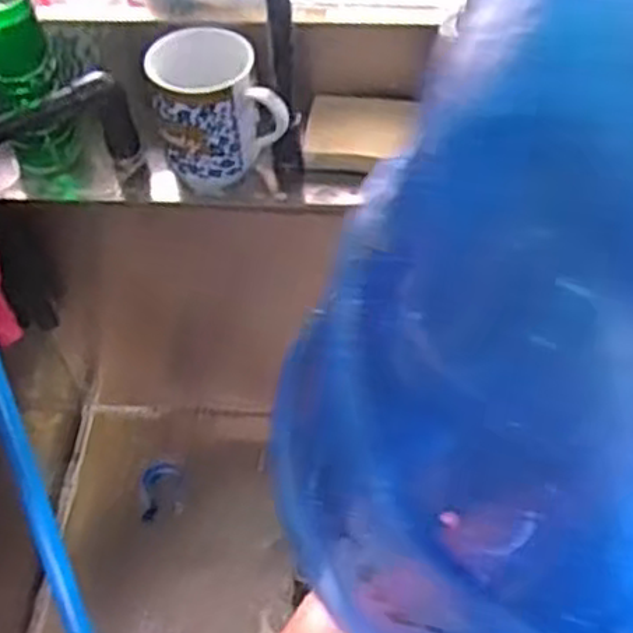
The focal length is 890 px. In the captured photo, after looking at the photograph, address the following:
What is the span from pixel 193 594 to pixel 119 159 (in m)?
0.458

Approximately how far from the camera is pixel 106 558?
962 millimetres

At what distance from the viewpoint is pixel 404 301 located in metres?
0.444

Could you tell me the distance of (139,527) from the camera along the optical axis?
0.994 m

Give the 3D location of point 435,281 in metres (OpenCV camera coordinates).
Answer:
(0.058, -0.016, 0.434)

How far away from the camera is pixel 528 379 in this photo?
0.460m

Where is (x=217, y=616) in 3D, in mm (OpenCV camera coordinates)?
(-103, 316, 928)

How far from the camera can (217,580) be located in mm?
959

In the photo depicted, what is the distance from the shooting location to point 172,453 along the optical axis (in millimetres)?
1045

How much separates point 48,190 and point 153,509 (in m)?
0.380

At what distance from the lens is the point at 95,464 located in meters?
1.025

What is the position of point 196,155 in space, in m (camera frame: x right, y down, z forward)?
(-0.104, -0.139, 0.789)

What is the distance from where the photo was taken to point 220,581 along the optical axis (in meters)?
0.959

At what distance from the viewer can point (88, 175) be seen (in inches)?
33.84
